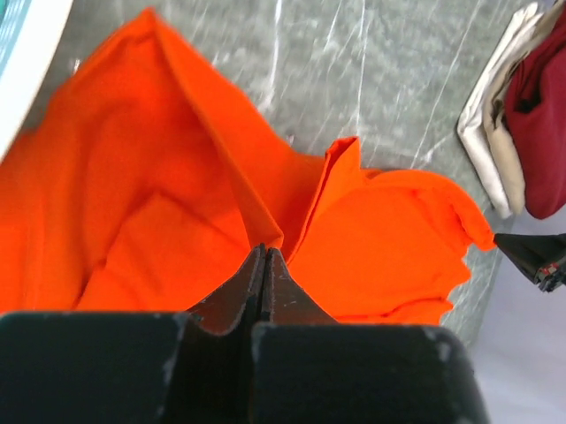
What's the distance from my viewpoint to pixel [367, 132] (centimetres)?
38.1 cm
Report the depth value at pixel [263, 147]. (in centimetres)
28.6 cm
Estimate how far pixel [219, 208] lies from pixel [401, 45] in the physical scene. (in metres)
0.275 m
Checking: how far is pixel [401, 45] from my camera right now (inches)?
14.8 in
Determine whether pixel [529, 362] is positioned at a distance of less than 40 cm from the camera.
nope
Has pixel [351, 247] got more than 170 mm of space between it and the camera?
yep
